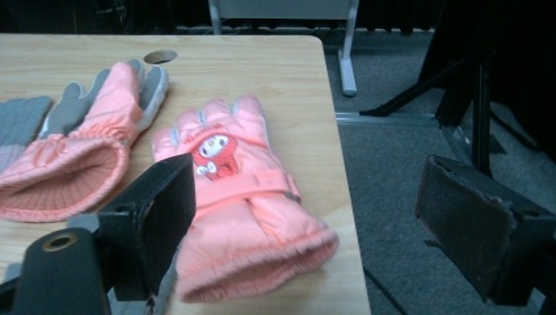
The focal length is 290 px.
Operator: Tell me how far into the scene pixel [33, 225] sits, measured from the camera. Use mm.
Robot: Roughly 223 millimeters from the viewpoint.
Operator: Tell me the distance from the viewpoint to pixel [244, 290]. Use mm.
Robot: The depth is 182 millimeters.
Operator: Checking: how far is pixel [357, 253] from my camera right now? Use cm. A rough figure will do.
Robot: Depth: 20 centimeters.
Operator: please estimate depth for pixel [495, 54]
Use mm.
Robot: Roughly 1008 millimeters from the viewpoint.
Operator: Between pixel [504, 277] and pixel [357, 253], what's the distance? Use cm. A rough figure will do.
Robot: Straight line: 15 centimeters.
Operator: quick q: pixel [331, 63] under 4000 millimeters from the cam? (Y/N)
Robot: Y
